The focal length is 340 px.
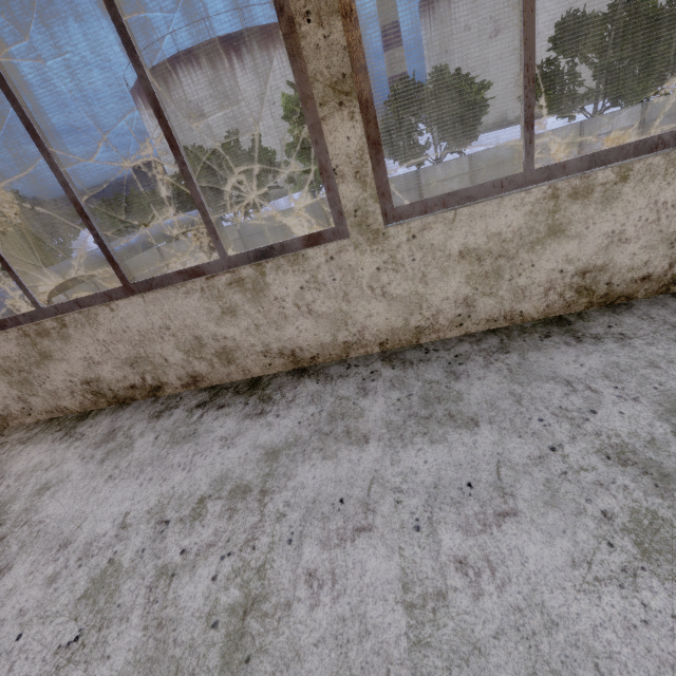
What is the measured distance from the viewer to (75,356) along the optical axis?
2.51 meters

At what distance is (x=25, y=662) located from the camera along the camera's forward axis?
3.99 feet

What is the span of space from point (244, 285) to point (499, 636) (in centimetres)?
197

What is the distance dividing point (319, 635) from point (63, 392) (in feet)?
8.97

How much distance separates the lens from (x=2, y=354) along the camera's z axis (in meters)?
2.54

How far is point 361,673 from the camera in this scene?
0.95 metres

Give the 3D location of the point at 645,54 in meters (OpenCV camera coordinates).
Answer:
(16.80, -15.47, 18.44)

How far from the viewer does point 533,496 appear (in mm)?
1226

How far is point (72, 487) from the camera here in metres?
1.99

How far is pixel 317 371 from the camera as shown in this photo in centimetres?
234

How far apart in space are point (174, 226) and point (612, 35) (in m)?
25.2

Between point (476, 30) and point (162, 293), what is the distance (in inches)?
3796

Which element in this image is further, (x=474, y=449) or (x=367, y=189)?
(x=367, y=189)

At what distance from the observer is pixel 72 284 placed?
8461 mm

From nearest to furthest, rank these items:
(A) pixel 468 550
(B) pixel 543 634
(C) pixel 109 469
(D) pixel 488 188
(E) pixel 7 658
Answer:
(B) pixel 543 634 < (A) pixel 468 550 < (E) pixel 7 658 < (D) pixel 488 188 < (C) pixel 109 469

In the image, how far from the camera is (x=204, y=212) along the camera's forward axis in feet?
6.44

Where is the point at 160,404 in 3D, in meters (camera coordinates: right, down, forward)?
(-1.34, 0.50, 2.55)

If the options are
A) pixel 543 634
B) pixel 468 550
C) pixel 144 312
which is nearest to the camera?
pixel 543 634

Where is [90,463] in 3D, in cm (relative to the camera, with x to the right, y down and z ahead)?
(-157, 80, 215)

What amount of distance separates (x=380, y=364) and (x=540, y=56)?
92107 millimetres

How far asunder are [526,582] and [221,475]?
4.51 ft

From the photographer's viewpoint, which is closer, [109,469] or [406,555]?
[406,555]

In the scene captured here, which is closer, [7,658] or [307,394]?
[7,658]
